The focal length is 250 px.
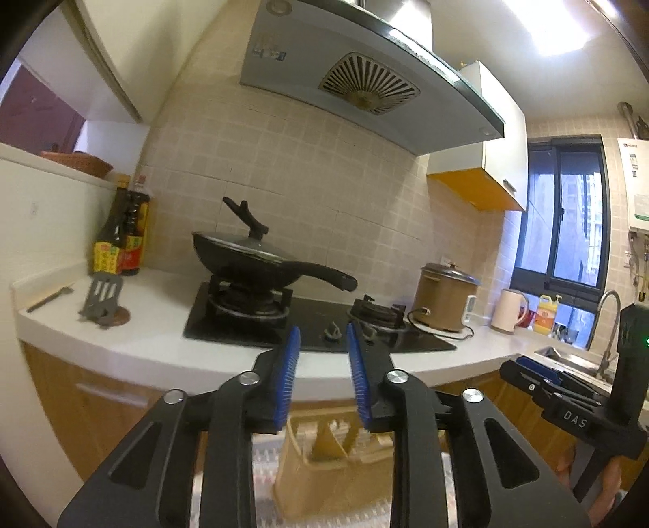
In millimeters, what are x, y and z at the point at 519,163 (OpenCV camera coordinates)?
(1082, -592, 970)

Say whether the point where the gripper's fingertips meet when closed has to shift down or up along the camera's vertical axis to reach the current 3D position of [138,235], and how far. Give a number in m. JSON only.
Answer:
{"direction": "up", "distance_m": 0.136}

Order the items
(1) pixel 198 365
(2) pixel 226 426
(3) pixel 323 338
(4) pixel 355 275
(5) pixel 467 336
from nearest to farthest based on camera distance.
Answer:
(2) pixel 226 426, (1) pixel 198 365, (3) pixel 323 338, (5) pixel 467 336, (4) pixel 355 275

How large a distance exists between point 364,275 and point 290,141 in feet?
2.11

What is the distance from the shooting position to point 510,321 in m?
1.08

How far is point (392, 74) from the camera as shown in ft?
1.97

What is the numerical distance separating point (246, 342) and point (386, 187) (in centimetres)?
91.3

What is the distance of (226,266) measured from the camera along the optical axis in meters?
0.52

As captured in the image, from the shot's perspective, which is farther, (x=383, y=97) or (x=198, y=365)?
(x=383, y=97)

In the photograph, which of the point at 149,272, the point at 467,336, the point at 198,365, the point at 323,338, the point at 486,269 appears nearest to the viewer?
the point at 198,365

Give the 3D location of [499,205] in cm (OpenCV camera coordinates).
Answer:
(101.2, -37.1, 114.9)

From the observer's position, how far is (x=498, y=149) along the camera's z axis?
86.6 centimetres

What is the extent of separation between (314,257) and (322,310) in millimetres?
260

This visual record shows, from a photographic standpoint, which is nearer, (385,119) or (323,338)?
(323,338)

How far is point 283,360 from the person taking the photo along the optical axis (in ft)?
0.31

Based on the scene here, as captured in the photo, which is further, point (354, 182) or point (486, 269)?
point (486, 269)

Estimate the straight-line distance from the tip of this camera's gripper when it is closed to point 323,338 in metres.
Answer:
0.43

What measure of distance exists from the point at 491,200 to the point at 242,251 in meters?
1.31

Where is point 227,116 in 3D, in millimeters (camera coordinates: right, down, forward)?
(-361, -572, 754)

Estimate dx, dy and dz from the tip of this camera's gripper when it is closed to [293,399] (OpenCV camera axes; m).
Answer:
(-0.049, 0.178, 0.240)

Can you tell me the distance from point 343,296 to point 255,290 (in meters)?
0.54

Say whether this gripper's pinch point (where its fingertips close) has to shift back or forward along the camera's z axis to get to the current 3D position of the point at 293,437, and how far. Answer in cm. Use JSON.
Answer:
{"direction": "forward", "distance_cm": 5.8}

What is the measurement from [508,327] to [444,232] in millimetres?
660

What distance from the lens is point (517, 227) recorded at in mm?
1275

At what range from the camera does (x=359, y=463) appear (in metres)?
0.17

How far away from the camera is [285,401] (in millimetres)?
77

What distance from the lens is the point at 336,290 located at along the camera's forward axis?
1038mm
